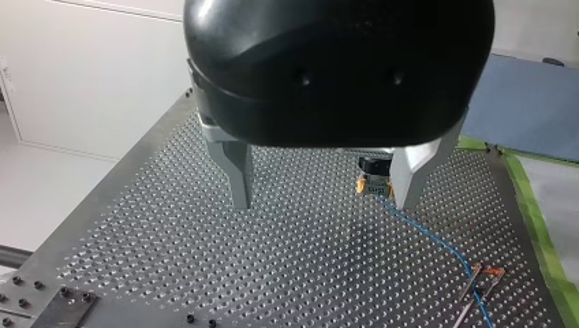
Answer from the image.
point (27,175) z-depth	186.1 centimetres.
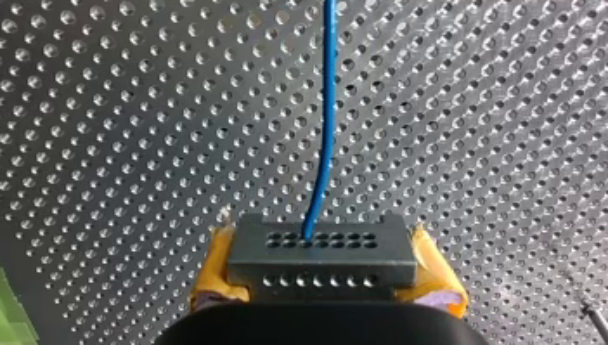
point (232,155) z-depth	41.1 centimetres.
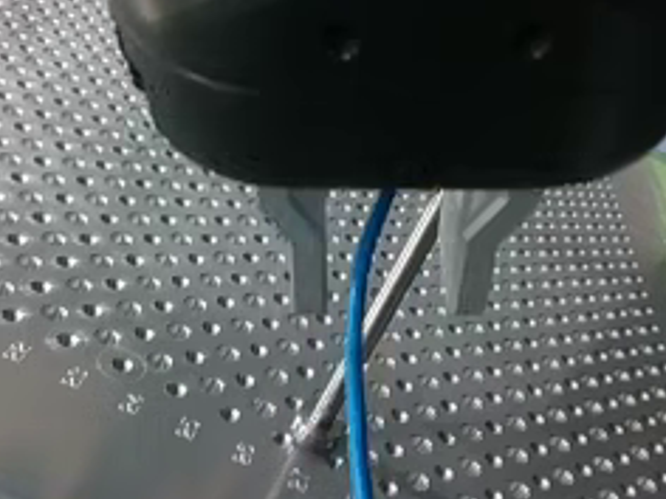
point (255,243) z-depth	39.1 centimetres.
